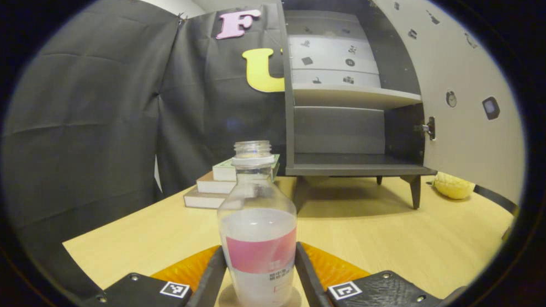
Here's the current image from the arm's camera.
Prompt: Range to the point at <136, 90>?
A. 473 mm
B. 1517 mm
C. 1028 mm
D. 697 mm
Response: D. 697 mm

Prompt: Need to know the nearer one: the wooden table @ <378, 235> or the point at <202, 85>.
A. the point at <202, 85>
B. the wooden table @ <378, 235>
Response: B. the wooden table @ <378, 235>

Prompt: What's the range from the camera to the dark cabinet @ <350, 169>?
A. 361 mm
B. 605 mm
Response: A. 361 mm

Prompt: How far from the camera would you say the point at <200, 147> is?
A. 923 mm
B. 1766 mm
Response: A. 923 mm

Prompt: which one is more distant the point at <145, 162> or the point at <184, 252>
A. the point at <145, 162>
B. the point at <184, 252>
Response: A. the point at <145, 162>

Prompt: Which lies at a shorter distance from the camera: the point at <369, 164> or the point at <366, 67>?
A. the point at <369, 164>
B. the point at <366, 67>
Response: A. the point at <369, 164>

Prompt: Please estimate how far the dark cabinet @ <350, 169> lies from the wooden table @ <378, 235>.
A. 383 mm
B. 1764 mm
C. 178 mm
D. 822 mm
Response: C. 178 mm

